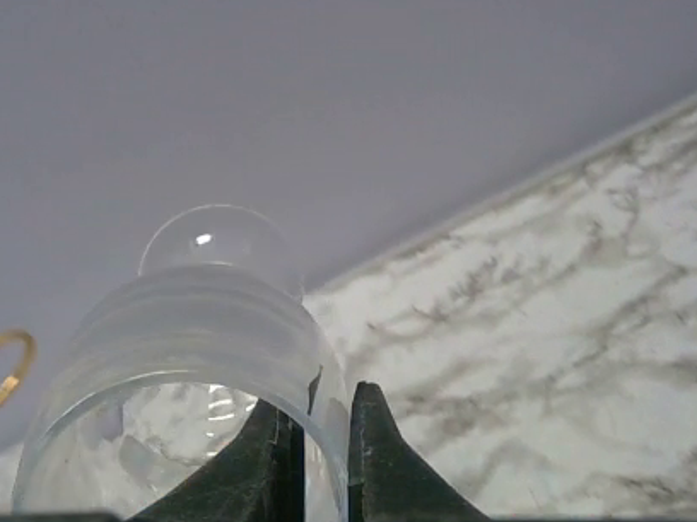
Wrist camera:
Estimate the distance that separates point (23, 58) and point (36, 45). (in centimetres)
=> That's roughly 2 centimetres.
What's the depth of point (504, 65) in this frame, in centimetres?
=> It's 66 centimetres away.
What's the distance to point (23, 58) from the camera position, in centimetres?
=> About 59 centimetres.
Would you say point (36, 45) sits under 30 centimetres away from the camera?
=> no
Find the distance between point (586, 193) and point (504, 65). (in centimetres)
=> Best guess: 15 centimetres.
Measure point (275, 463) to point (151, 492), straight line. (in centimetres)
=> About 6 centimetres.
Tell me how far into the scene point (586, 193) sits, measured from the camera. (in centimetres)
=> It's roughly 68 centimetres from the lens.
